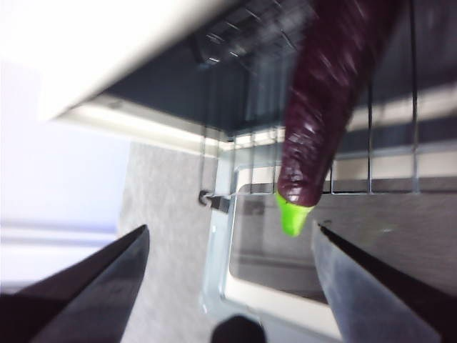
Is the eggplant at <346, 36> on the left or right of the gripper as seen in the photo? right
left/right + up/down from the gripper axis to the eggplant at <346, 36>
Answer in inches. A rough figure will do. right: 2 in; up: 3 in
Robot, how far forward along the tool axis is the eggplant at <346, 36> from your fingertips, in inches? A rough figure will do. approximately 2 in
